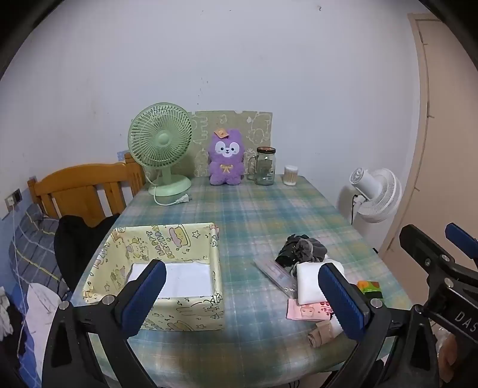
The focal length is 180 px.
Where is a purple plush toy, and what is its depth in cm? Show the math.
Position in the image: (226, 151)
Edge pixels: (225, 137), (226, 183)
Apparent size = sqrt((226 - 225)^2 + (183 - 137)^2) = 46 px
Real size: about 17.9 cm
Depth = focal length * real size / apparent size = 180 * 17.9 / 46 = 70.0 cm
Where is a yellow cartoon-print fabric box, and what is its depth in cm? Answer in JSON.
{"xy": [188, 243], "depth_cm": 31.6}
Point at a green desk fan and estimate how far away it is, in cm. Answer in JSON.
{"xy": [160, 134], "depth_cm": 47.6}
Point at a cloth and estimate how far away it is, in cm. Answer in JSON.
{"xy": [261, 348], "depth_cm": 20.9}
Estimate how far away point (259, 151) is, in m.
0.652
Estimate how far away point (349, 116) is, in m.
0.700
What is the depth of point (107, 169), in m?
0.657
